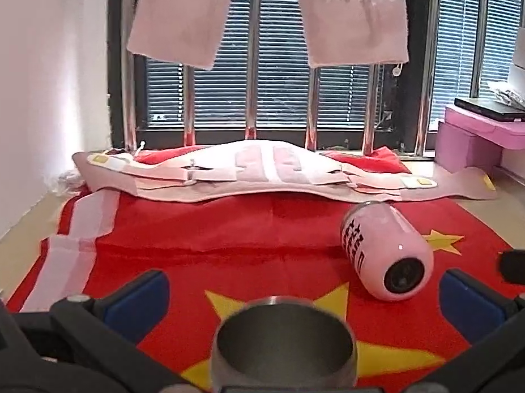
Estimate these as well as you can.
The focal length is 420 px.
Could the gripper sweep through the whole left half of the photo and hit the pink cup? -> no
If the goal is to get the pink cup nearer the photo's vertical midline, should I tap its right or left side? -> right
